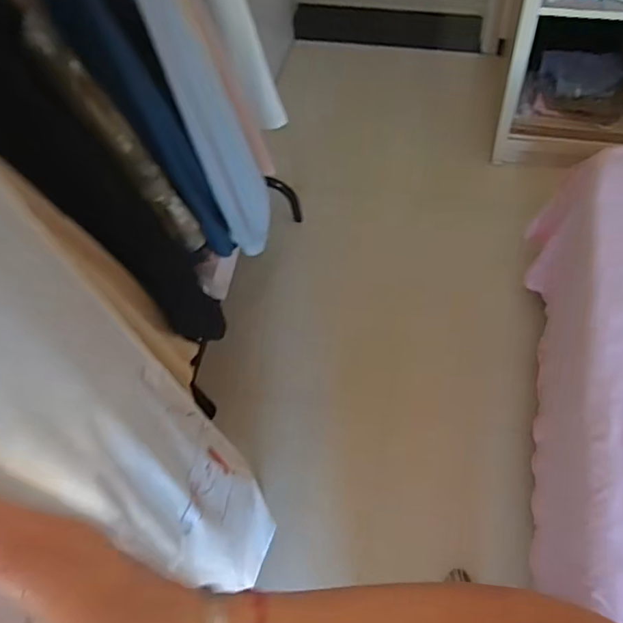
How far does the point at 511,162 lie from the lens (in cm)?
191.3

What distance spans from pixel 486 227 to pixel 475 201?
10.3 cm

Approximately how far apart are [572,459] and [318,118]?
153.4 cm

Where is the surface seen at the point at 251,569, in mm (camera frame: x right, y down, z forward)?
(-135, 591, 1178)

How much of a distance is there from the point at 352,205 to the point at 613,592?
1.59 metres

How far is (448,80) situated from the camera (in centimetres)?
200.7

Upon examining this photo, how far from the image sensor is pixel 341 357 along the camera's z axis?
6.317 feet

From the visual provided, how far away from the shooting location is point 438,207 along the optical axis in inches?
80.64

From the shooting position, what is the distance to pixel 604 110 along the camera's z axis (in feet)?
5.67

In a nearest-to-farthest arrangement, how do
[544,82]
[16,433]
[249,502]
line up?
[16,433], [249,502], [544,82]

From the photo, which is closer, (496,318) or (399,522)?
(399,522)

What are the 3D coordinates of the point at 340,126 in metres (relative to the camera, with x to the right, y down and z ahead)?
(0.121, -0.657, 2.076)

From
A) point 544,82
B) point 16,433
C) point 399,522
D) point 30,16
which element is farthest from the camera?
point 544,82

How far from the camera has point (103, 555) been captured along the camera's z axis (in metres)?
0.23

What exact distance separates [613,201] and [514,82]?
25.99 inches

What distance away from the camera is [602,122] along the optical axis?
1753 millimetres

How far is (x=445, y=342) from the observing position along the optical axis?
6.397ft

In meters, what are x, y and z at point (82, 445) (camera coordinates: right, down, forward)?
(-0.219, 0.133, 0.538)

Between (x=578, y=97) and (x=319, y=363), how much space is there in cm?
120.1

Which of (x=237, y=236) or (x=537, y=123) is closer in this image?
(x=237, y=236)

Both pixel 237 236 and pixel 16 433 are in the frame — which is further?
pixel 237 236

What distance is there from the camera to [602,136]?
177.1 centimetres

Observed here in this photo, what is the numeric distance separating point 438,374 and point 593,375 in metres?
0.90
